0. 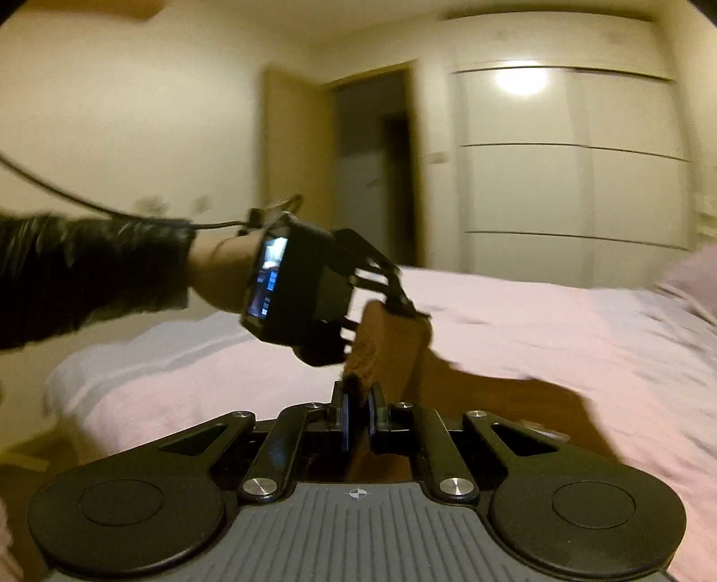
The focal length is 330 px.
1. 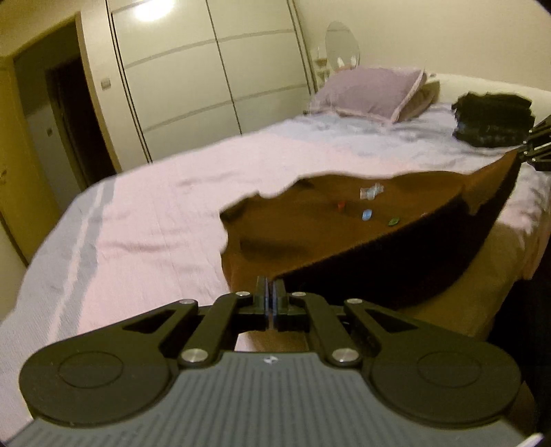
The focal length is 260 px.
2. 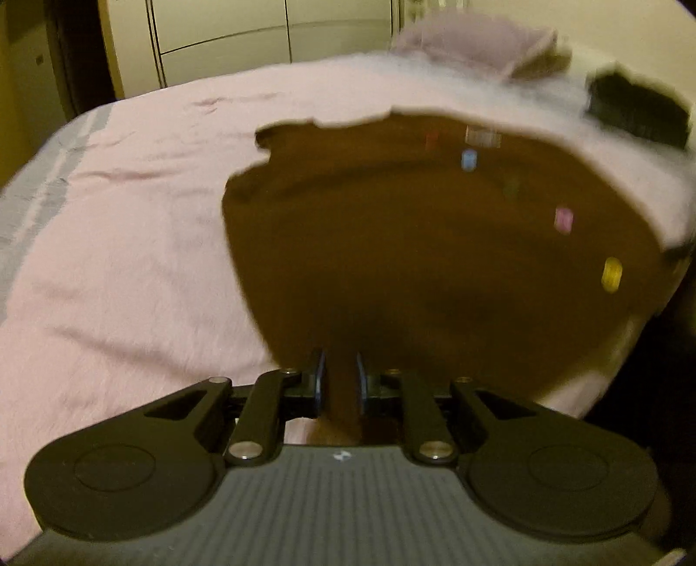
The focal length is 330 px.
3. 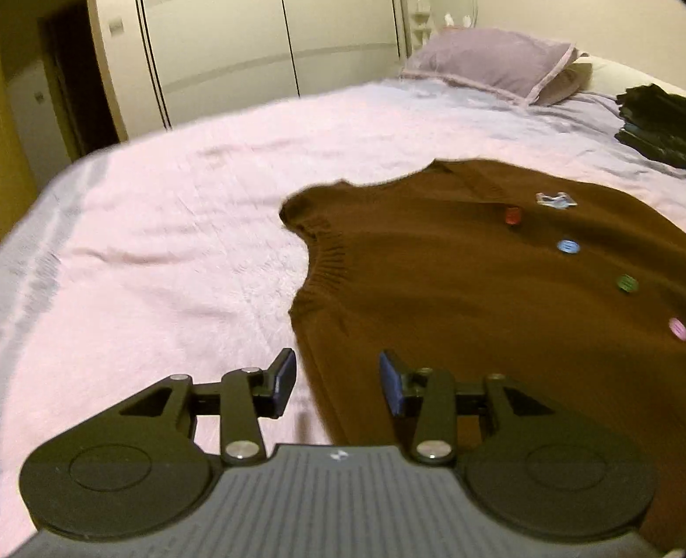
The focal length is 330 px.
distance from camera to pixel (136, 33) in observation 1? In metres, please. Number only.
1.31
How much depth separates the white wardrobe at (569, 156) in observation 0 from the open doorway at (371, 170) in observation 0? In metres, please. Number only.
1.19
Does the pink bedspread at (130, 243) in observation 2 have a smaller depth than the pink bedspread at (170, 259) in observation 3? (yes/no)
yes
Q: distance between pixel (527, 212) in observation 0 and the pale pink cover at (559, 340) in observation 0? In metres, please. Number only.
1.42
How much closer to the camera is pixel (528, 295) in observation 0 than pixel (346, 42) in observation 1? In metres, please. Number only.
0.58
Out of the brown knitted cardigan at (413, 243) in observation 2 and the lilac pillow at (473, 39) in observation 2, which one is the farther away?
lilac pillow
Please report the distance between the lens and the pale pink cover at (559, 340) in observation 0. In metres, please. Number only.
0.60
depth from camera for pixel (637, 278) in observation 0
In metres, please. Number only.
1.45
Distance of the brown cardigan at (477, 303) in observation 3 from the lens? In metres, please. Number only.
0.21
